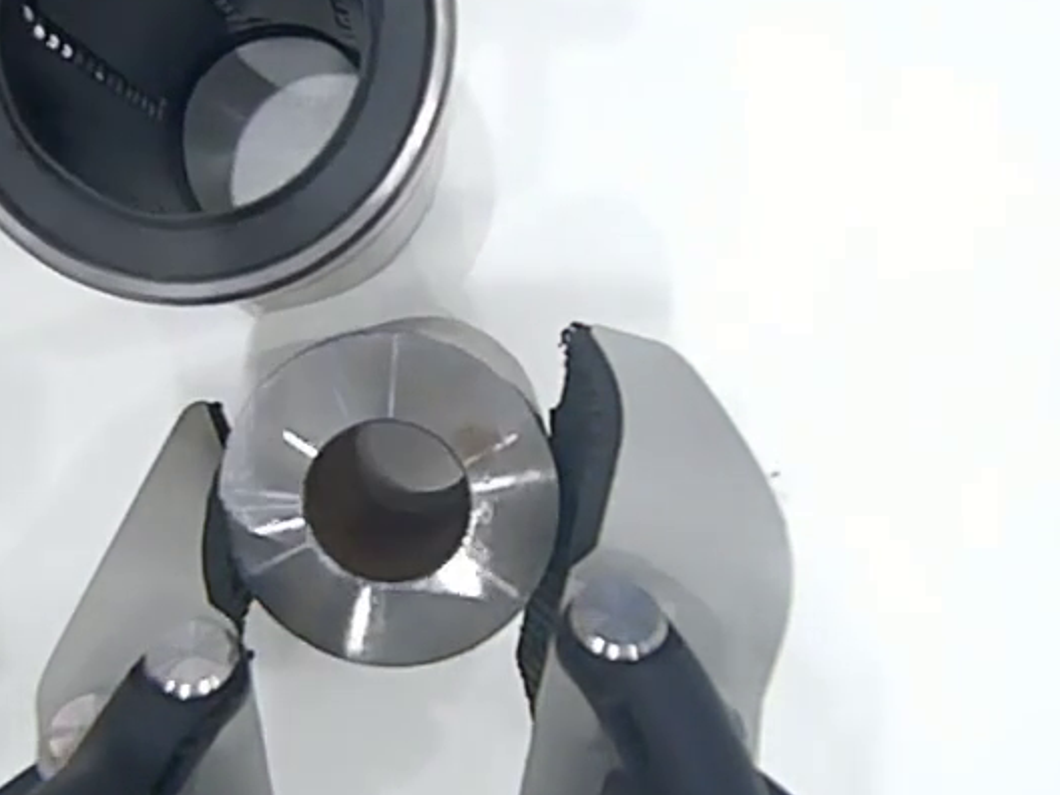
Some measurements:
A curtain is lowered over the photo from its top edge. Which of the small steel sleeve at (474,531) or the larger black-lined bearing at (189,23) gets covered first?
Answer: the larger black-lined bearing
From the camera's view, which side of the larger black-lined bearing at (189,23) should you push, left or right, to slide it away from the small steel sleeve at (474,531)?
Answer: right
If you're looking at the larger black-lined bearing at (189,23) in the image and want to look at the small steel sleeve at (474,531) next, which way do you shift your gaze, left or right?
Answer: right
